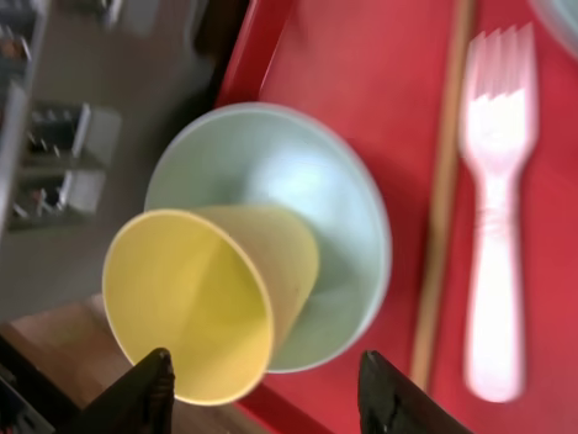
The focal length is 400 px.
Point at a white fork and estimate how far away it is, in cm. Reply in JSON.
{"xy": [497, 222], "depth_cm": 16.7}
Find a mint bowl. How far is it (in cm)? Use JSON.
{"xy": [330, 196], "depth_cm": 20.0}
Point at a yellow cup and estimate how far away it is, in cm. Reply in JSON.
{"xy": [207, 302], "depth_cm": 19.3}
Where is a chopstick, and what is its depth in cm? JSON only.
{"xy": [441, 211], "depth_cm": 18.0}
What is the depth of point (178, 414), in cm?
27.6
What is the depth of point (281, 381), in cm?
23.6
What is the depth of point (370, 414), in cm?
8.3
